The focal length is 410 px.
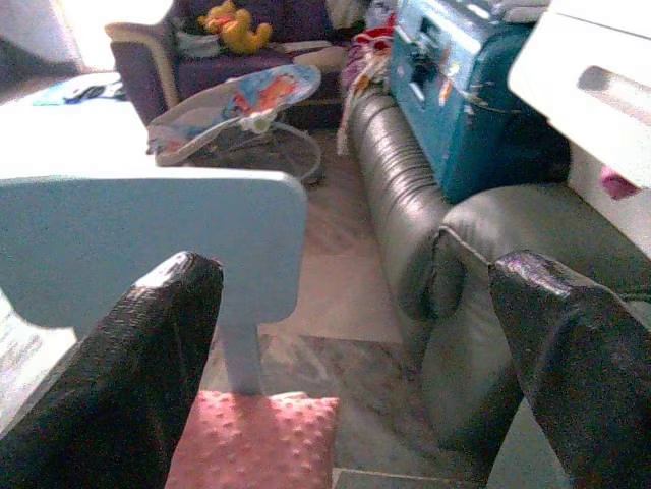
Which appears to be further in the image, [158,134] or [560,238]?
[158,134]

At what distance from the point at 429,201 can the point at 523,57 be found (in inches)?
11.61

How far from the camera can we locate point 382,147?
96.1cm

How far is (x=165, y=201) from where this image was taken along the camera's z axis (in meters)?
0.439

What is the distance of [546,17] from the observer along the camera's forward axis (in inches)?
17.72

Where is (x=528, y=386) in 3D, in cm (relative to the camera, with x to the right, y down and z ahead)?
(4.2, 3.0, 8.7)

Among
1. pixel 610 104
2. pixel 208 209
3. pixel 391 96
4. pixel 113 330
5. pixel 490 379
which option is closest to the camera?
pixel 113 330

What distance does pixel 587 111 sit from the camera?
368 mm

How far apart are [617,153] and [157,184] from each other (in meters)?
0.417

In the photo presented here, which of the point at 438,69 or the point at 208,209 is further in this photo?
the point at 438,69

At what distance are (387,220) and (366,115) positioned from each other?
1.355ft

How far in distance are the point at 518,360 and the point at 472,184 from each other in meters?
0.603

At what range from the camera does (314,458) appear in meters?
0.506

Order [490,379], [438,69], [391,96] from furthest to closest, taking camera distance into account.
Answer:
1. [391,96]
2. [438,69]
3. [490,379]

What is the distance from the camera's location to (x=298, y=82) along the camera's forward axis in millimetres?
1500

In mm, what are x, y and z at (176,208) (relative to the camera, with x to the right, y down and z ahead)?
(-160, -36, 443)

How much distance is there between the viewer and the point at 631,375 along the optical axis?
0.199 feet

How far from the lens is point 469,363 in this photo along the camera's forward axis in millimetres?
606

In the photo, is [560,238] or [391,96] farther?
[391,96]

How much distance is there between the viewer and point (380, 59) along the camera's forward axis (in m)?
1.188

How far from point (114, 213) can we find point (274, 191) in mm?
172

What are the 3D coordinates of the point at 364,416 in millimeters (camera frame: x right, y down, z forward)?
(81, 375, 902)

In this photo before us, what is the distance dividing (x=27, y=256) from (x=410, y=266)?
0.531 m
